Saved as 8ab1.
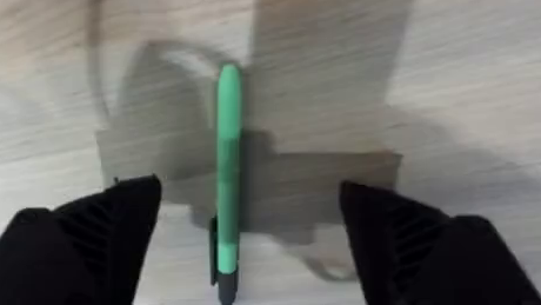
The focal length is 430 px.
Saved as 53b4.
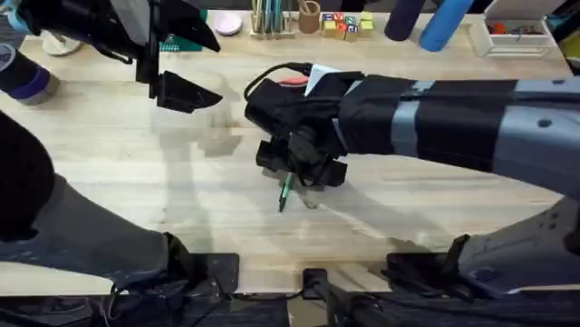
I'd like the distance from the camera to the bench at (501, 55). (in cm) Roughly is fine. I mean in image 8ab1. 17 cm, roughly.
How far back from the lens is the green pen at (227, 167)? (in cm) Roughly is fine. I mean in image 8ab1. 19 cm or so.
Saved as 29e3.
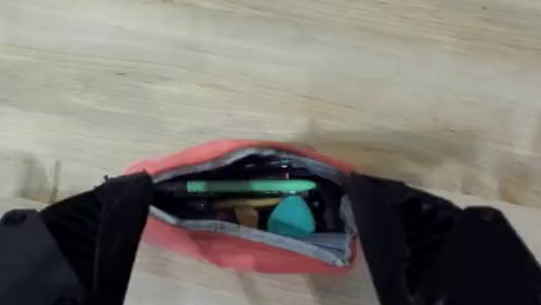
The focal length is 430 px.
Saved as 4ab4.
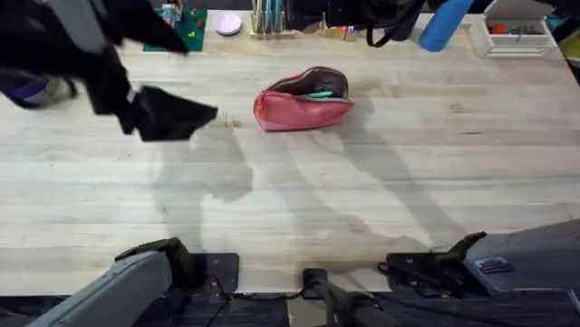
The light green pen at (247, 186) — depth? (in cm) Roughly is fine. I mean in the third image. That's 38 cm.
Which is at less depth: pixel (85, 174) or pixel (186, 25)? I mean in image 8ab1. Looks like pixel (186, 25).
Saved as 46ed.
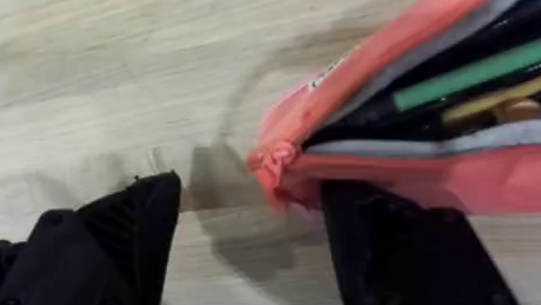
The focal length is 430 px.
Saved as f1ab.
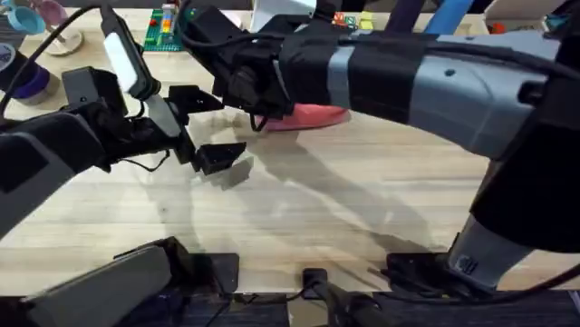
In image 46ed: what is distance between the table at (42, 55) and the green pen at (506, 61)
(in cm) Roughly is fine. Roughly 29 cm in a straight line.
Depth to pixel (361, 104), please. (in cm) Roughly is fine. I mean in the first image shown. Roughly 18 cm.
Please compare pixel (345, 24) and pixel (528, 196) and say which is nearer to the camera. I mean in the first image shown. It's pixel (345, 24).
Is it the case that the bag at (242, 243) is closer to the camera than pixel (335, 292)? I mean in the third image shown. yes
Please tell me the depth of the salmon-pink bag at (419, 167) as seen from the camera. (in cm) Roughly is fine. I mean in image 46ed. Approximately 20 cm.
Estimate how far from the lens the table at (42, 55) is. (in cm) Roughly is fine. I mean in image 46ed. About 30 cm from the camera.
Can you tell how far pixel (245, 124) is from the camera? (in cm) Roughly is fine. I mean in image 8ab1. The depth is 19 cm.
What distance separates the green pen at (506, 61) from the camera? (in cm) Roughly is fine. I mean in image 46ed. About 20 cm.
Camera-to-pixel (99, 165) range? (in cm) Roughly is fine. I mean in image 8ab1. Around 21 cm.
